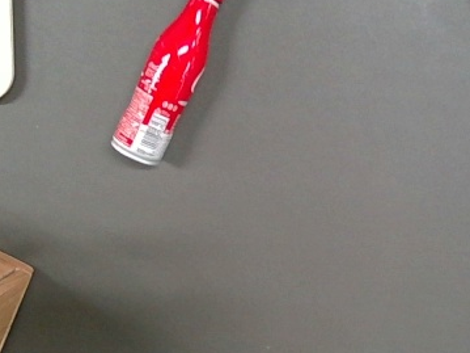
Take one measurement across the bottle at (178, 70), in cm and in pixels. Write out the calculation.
True size ≈ 4.9 cm
Endpoints: (150, 57), (198, 79)
Size in the image = √((198 − 150)² + (79 − 57)²) = 53 px
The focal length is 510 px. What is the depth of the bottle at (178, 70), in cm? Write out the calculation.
Distance from the camera = focal length × true size / size in the image = 510 × 4.9 / 53 = 47.2 cm
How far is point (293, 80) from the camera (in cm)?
51.8
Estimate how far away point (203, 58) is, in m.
0.481
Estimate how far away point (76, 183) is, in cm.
55.0
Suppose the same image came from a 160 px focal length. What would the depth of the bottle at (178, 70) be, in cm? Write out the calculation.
Distance from the camera = focal length × true size / size in the image = 160 × 4.9 / 53 = 14.8 cm
